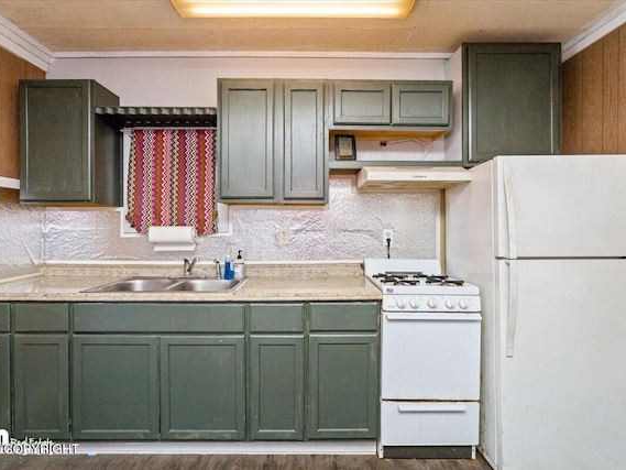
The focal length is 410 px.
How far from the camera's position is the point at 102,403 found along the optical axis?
7.18ft

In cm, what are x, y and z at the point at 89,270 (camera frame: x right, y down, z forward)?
(-156, 25, 286)

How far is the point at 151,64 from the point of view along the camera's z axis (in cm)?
289

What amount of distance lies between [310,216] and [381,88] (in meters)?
0.96

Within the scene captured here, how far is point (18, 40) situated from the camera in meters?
2.55

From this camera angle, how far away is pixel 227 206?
9.50 feet

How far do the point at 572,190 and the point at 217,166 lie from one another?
1938 millimetres

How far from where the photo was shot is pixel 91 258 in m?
2.88

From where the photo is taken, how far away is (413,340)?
7.14 ft

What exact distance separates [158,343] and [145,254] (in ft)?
2.96

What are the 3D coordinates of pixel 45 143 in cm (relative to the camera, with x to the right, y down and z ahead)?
(-165, -56, 253)

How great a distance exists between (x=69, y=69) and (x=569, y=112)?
133 inches

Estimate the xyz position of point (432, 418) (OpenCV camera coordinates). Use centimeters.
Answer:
(64, 98, 219)

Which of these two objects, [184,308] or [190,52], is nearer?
[184,308]

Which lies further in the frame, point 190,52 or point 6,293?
point 190,52

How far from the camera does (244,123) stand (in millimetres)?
2542

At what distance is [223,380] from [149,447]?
1.93 feet

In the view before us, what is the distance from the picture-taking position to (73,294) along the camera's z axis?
217 cm

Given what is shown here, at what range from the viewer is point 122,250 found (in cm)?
289

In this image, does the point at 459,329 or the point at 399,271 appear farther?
the point at 399,271

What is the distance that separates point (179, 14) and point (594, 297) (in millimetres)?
2633
